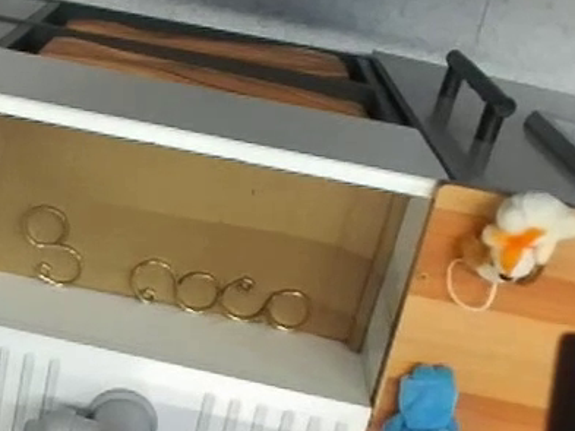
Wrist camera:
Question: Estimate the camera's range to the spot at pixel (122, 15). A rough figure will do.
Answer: 120 centimeters

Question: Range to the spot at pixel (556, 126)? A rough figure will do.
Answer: 88 centimeters

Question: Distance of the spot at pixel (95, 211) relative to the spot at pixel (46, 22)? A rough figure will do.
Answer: 34 centimeters

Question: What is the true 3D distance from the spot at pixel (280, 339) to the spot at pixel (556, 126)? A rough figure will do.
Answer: 27 centimeters

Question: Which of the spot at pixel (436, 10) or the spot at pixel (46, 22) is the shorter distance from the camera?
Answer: the spot at pixel (46, 22)

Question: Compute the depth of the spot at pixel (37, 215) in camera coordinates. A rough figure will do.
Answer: 81 centimeters

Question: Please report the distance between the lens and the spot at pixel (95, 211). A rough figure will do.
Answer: 81 centimeters

